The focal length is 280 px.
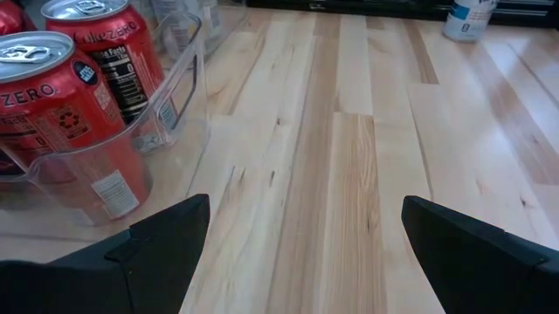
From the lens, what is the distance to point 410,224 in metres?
0.102

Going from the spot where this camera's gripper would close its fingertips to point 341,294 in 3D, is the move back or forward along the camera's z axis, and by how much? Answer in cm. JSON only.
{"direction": "forward", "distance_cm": 7.8}

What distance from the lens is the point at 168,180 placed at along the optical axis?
249mm

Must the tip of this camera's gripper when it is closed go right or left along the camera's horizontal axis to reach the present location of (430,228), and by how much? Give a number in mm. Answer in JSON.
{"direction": "right", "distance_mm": 37}

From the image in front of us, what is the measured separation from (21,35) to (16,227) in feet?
0.487

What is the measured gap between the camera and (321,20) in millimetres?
490

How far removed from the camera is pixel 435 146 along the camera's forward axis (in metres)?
0.283

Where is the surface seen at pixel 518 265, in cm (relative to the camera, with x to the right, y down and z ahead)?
(5.1, 2.3, 6.0)

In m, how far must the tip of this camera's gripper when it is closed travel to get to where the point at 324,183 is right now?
0.143

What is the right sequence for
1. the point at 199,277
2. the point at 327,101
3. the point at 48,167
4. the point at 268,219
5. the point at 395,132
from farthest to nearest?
the point at 327,101
the point at 395,132
the point at 268,219
the point at 199,277
the point at 48,167

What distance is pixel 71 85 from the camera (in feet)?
0.478

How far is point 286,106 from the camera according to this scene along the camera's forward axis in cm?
32.4

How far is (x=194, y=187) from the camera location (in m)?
0.245

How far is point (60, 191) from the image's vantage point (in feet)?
0.571

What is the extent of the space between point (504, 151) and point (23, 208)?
1.438ft

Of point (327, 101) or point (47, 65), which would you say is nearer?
point (47, 65)

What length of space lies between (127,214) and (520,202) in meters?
0.320

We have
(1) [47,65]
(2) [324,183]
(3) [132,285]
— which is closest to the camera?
(3) [132,285]

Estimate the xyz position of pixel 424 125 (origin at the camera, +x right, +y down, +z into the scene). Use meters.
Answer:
(0.155, -0.037, 0.306)

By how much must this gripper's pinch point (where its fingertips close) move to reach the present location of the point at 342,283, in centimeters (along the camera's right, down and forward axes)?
(3.1, 6.5, 8.3)

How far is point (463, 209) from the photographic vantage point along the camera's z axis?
9.18 inches

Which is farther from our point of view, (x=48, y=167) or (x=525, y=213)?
(x=525, y=213)

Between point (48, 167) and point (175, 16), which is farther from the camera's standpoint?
point (175, 16)

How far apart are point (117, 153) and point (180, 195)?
2.70 inches

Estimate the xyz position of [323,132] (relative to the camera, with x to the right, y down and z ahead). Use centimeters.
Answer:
(4.3, -2.9, 29.6)

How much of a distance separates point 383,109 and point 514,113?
0.150 metres

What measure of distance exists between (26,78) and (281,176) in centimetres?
18.0
